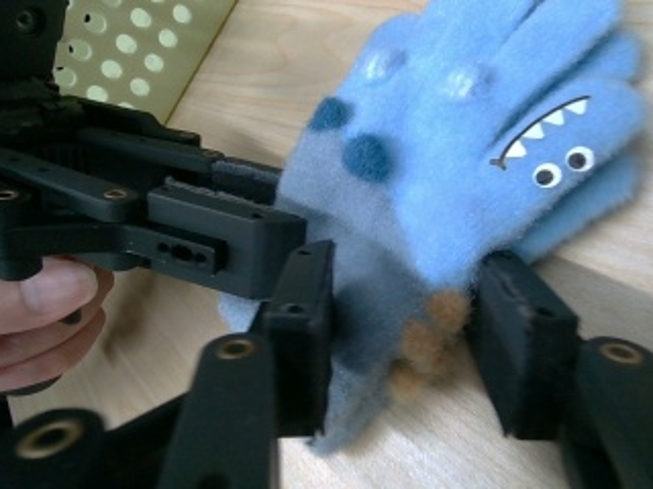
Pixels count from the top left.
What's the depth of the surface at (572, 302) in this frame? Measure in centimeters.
9.5 centimeters
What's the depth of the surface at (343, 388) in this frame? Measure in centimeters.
10.6 centimeters
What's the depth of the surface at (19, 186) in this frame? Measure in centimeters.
11.5 centimeters
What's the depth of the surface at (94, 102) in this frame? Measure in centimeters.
17.4 centimeters
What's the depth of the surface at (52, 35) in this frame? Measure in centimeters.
16.6 centimeters
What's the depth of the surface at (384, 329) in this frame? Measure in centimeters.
10.5 centimeters
